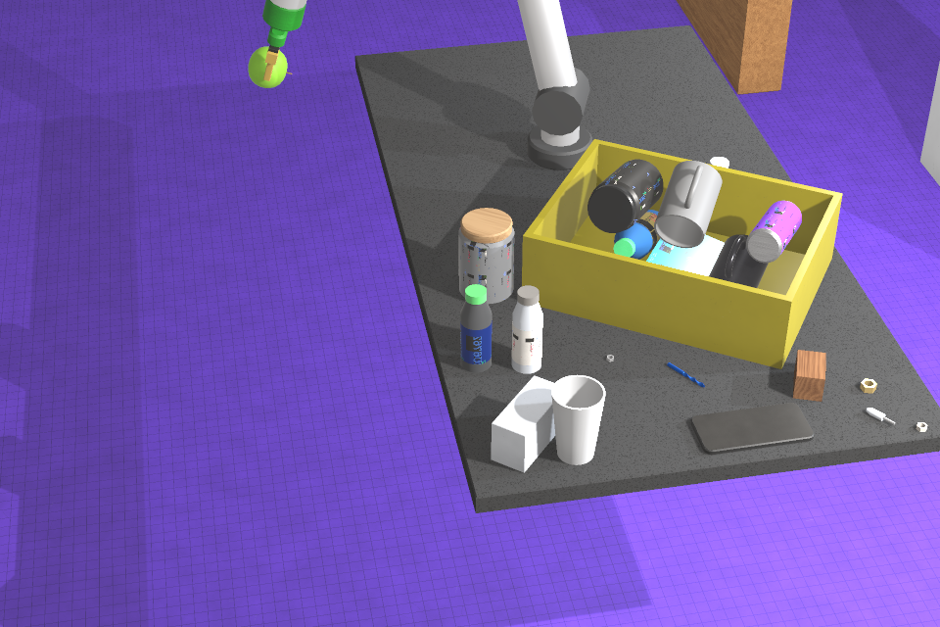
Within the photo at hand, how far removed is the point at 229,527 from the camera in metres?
2.946

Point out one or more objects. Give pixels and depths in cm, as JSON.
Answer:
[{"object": "bottle", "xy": [527, 331], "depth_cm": 218.9}]

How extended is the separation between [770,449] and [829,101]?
7.577 feet

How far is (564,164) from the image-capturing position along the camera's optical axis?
265.8cm

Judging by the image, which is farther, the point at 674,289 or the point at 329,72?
the point at 329,72

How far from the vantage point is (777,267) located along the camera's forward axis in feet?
7.986

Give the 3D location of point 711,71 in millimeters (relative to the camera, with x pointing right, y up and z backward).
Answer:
(451, 453, -2946)

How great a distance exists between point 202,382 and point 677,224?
4.164 ft

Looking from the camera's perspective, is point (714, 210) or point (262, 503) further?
point (262, 503)

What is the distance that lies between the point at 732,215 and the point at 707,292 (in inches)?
11.70

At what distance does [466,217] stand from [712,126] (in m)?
0.655

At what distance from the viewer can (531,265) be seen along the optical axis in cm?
232.3

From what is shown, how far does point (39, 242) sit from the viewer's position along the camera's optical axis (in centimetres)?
370.0

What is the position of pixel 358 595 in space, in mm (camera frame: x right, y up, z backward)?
(-198, -502, -2810)

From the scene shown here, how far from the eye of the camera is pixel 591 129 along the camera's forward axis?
2.776m

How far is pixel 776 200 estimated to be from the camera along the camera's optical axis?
2428 millimetres

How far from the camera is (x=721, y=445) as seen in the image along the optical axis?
2.101m

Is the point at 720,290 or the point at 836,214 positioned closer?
the point at 720,290
